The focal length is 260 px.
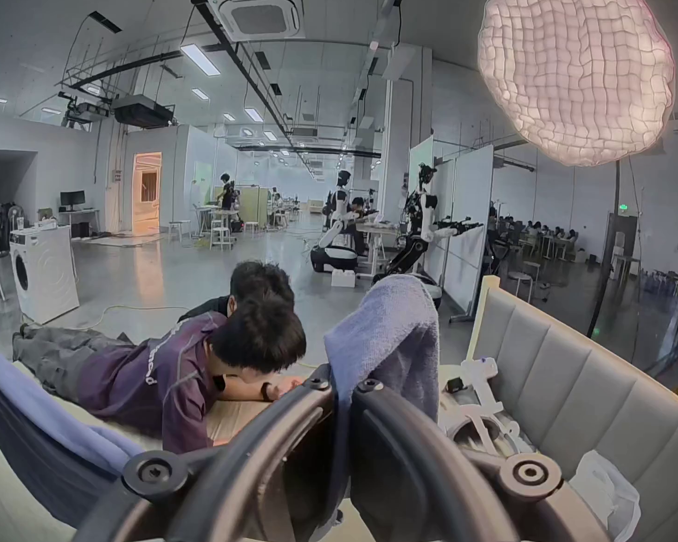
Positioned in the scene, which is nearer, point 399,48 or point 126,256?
point 399,48

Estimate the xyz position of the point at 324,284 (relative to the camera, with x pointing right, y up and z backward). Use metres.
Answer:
(-0.197, -0.186, -3.492)

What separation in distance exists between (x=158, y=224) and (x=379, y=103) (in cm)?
666.7

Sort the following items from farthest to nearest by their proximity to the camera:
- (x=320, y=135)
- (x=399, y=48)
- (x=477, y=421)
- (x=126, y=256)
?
(x=320, y=135) → (x=126, y=256) → (x=399, y=48) → (x=477, y=421)

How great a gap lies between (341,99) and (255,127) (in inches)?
103.97

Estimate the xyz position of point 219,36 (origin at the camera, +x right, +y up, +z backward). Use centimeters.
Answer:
(-182.6, 342.6, -258.2)

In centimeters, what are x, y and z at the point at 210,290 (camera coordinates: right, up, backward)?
(-157.5, -25.1, -300.8)

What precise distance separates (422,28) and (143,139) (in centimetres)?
735.1

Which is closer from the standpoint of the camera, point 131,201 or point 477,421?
point 477,421

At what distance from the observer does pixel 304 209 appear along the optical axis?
686.6cm

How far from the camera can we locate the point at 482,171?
2.230m

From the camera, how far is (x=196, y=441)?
18.83 inches

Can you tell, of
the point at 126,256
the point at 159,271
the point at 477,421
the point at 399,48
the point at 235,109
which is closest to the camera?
the point at 477,421

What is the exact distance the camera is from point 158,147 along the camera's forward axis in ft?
17.686

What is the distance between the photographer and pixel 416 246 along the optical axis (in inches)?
98.15

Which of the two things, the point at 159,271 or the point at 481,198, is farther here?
the point at 159,271

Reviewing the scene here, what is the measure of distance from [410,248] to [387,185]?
3.339 m

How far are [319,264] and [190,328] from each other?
130.79 inches

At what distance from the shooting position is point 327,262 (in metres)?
3.875

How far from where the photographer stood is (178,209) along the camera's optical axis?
5860mm

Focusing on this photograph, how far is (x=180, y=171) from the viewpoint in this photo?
562.6 centimetres

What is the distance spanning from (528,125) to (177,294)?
11.233 ft

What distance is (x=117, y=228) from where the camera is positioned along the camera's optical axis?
5.461m
